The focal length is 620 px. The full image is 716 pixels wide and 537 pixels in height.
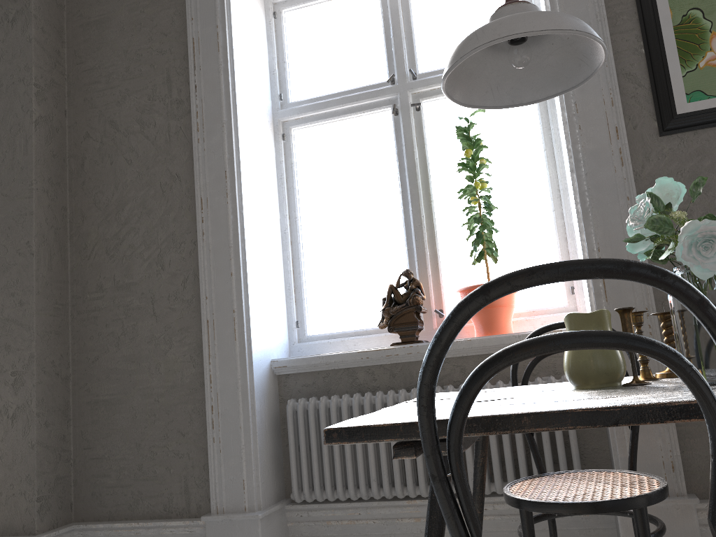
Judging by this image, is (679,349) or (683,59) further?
(683,59)

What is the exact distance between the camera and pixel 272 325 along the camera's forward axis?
2.77 meters

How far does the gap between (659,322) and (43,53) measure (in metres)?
2.92

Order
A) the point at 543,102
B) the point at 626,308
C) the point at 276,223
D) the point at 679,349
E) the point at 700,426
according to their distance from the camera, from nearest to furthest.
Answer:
the point at 679,349 → the point at 626,308 → the point at 700,426 → the point at 543,102 → the point at 276,223

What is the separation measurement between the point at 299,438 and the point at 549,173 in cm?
156

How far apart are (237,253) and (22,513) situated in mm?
1374

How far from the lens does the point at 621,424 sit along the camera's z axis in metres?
0.91

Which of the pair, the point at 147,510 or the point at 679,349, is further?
the point at 147,510

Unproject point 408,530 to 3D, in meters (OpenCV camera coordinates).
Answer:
(0.10, 1.05, 2.48)

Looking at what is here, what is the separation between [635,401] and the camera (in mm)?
958

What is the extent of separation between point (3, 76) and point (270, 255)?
1.50 metres

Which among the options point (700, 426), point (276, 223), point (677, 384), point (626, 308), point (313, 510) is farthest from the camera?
point (276, 223)

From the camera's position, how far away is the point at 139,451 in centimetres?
265

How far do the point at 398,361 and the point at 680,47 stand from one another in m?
1.60

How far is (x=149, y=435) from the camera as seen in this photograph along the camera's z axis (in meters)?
2.64

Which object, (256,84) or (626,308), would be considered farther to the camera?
(256,84)

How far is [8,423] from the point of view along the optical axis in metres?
2.61

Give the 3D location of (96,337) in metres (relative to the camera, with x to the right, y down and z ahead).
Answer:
(-1.29, 0.31, 2.78)

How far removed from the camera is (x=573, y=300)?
8.58 feet

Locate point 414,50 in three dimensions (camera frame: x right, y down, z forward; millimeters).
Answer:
(145, -1042, 2964)

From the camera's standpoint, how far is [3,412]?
2628mm

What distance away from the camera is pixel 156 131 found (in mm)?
2837

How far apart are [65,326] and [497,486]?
2.01 meters
